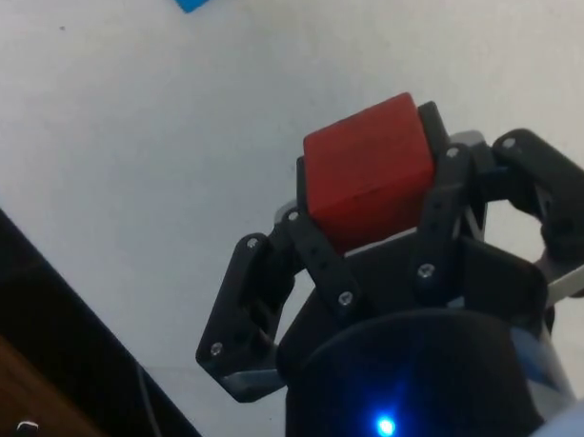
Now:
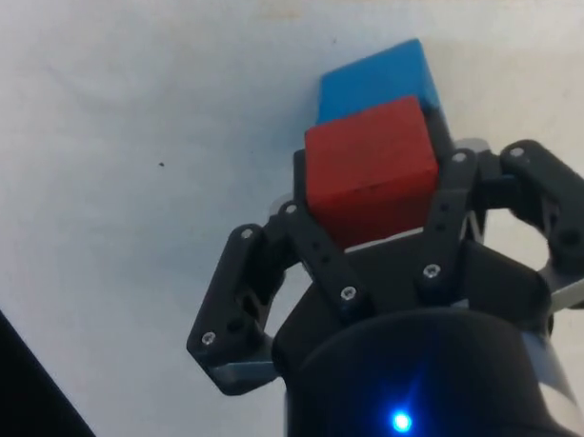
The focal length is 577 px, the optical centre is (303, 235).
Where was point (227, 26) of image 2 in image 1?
out of view
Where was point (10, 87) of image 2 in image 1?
out of view
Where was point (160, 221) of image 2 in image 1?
[80, 83]
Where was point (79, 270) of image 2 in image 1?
[35, 144]
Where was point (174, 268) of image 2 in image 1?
[105, 128]
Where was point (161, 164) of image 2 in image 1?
[65, 27]
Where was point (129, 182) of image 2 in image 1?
[46, 50]
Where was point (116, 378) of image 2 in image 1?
[95, 250]
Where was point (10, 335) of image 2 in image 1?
[3, 221]
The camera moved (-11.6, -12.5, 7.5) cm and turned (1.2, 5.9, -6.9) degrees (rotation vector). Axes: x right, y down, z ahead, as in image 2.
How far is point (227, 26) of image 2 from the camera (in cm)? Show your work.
In image 1: out of view, so can't triangulate
Depth ≈ 27.9 cm
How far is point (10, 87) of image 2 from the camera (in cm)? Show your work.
In image 1: out of view, so can't triangulate
Depth ≈ 31.2 cm
